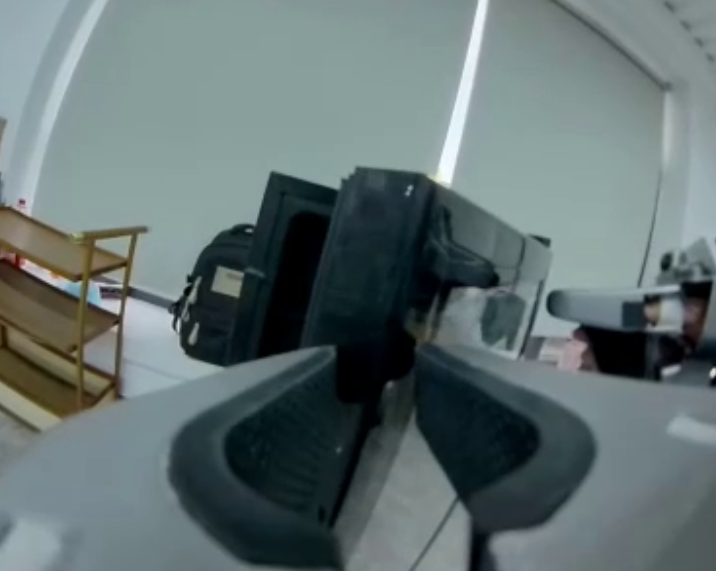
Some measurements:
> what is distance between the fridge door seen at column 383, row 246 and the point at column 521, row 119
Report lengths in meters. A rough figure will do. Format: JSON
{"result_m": 1.62}
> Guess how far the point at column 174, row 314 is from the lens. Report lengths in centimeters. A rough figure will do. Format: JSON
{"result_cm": 115}
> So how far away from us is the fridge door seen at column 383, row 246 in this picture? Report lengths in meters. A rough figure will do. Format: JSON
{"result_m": 0.10}
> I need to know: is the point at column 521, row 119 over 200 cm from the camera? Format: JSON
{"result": false}
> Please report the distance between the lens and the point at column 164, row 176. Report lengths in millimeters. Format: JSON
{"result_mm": 1048}
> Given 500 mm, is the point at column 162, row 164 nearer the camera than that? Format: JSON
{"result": false}
